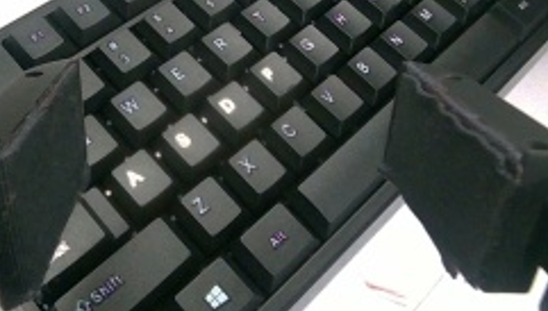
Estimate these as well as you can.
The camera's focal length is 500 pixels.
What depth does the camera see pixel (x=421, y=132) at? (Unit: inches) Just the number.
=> 4
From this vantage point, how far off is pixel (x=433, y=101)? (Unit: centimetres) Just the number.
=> 10
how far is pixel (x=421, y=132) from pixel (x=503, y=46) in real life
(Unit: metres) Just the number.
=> 0.11
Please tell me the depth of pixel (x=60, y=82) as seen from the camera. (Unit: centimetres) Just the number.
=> 9
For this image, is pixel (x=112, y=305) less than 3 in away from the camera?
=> no
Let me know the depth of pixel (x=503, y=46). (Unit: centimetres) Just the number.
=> 19
